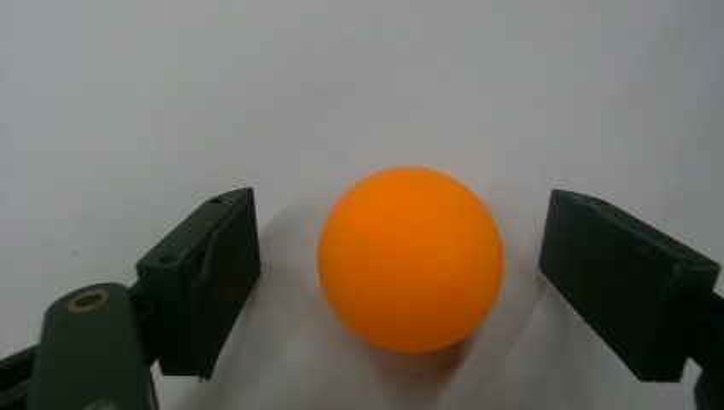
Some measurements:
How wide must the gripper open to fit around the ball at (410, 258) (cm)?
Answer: Approximately 4 centimetres
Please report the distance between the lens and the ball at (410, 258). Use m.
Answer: Approximately 0.07 metres
